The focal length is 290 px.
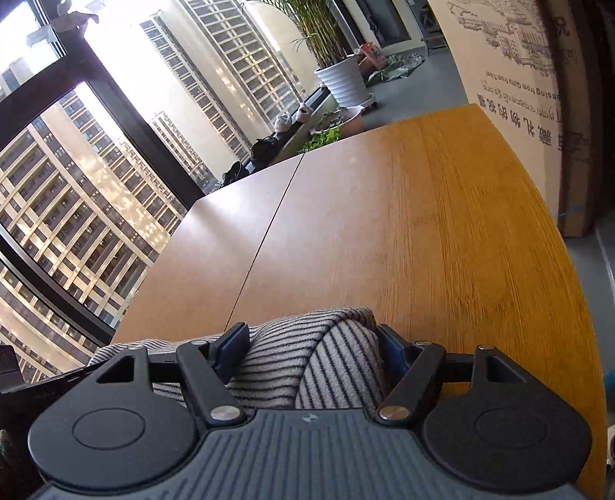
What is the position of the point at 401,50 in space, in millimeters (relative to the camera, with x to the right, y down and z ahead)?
(1168, -2695, 2801)

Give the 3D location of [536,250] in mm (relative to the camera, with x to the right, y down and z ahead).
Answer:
(146, -8, 143)

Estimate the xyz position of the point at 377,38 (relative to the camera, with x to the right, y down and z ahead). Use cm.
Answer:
(86.2, -286.8, 278.1)

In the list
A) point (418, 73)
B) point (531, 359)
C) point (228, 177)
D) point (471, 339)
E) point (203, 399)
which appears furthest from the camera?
point (418, 73)

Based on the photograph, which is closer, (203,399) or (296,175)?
(203,399)

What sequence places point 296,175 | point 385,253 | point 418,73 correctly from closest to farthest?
point 385,253 → point 296,175 → point 418,73

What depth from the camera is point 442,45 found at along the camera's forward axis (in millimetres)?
2371

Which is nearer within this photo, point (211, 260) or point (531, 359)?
point (531, 359)

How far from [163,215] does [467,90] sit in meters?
1.281

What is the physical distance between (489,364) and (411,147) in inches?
10.79

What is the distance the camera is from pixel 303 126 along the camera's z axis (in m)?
1.643

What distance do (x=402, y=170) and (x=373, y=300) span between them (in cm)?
15.3

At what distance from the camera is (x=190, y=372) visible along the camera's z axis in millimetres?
74

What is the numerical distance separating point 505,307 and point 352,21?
13.248 feet

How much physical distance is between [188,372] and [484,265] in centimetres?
17.3

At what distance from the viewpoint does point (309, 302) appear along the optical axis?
21.6 cm

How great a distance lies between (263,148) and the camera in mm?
1422

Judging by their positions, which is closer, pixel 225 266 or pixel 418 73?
pixel 225 266

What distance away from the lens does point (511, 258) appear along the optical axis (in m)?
0.151

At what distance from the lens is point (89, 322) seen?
0.698 metres

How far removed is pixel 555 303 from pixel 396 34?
157.10 inches

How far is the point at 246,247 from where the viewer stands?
320mm

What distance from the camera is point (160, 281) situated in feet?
1.289
